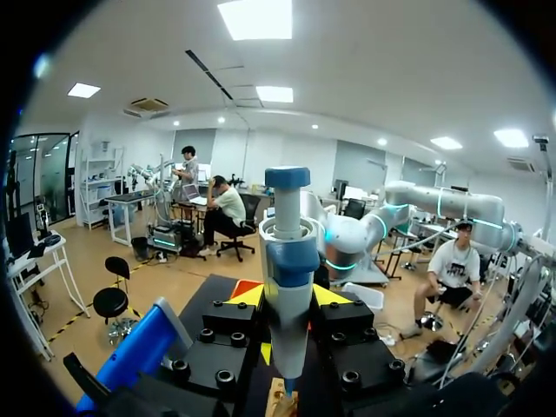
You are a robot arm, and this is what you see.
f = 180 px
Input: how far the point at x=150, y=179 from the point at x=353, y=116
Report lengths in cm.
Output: 375.6 cm
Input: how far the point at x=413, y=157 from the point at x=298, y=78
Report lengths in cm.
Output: 478.3 cm
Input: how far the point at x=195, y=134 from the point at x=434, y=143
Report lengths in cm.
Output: 685.3 cm
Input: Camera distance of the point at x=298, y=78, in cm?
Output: 202.8 cm
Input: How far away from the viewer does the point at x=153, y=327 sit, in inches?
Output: 7.3 in
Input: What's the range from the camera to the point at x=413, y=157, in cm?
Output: 473.5 cm
